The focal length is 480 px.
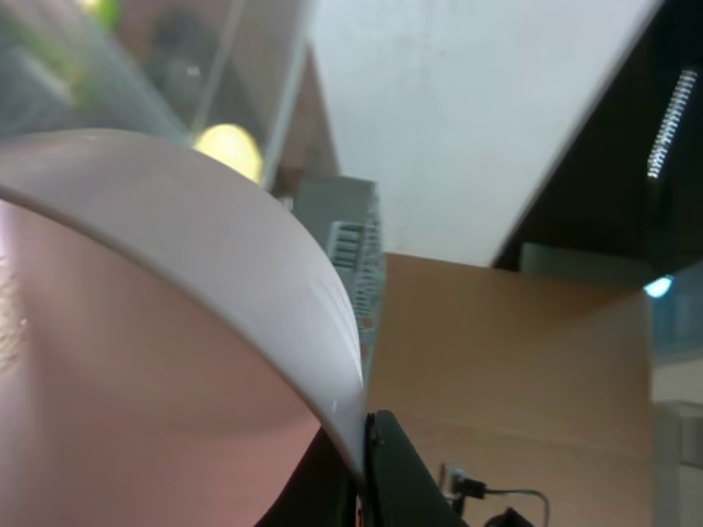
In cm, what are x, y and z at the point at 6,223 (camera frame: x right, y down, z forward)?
(-7.6, -0.9, 10.5)

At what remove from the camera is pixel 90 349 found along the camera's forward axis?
131mm

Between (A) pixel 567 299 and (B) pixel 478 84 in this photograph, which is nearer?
(B) pixel 478 84

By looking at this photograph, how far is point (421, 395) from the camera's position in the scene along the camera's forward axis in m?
1.155

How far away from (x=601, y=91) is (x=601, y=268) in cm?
75.4

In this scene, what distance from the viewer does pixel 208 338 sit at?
133mm

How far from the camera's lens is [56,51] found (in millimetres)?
205

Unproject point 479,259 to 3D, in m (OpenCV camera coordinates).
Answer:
(0.326, -0.009, 1.210)

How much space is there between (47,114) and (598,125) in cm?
66.3

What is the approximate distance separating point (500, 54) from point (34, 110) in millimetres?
494

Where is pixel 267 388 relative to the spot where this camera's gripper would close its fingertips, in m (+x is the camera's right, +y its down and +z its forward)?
(-0.024, 0.002, 0.041)

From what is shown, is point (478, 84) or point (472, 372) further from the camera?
point (472, 372)

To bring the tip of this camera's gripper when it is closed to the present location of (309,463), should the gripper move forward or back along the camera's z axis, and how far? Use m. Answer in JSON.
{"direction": "back", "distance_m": 0.025}

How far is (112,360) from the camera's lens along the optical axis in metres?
0.134

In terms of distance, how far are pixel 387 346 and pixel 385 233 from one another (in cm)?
28.4

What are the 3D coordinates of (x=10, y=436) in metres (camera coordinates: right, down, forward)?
(-0.088, 0.045, 0.122)

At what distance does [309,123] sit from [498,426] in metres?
0.856

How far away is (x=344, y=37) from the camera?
0.560m

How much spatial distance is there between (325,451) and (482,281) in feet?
3.948

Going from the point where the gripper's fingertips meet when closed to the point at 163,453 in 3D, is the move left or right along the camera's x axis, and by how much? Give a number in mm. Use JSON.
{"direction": "left", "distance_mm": 54}

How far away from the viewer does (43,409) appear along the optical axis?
0.128 metres

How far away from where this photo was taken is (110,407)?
0.137 meters

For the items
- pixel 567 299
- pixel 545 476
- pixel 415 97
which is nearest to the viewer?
pixel 415 97

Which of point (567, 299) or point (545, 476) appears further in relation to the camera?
point (567, 299)

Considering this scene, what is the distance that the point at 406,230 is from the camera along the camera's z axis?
1.108 m

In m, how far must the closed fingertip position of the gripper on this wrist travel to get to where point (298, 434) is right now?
0.038

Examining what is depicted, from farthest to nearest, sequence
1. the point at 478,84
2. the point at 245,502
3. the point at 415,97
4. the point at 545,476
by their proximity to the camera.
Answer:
the point at 545,476 → the point at 415,97 → the point at 478,84 → the point at 245,502
